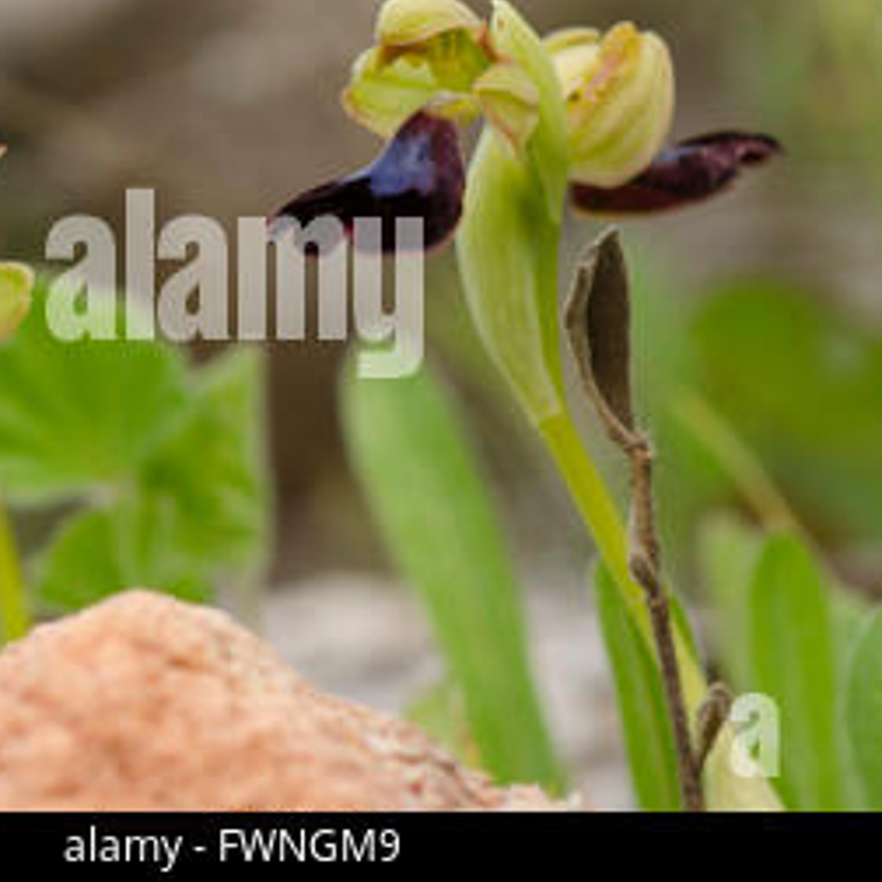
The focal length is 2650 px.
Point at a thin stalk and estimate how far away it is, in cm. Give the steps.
Position in the image: (659, 617)
Endpoints: (631, 439), (694, 810)
Span in pixels = sqrt((694 - 631)^2 + (810 - 439)^2) = 376 px
Actual span: about 2.5 cm
Distance = focal length * actual span / span in pixels = 2650 * 2.5 / 376 = 17.6 cm
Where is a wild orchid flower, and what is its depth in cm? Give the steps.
Position in the image: (519, 208)
Endpoints: (463, 5), (722, 803)
Span in pixels = sqrt((722 - 463)^2 + (803 - 5)^2) = 839 px
Actual span: about 5.7 cm
Distance = focal length * actual span / span in pixels = 2650 * 5.7 / 839 = 18.0 cm
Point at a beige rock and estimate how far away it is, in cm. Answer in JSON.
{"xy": [155, 726], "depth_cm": 15.8}
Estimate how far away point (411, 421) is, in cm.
25.2
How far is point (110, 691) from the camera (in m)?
0.16
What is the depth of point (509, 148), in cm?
17.7
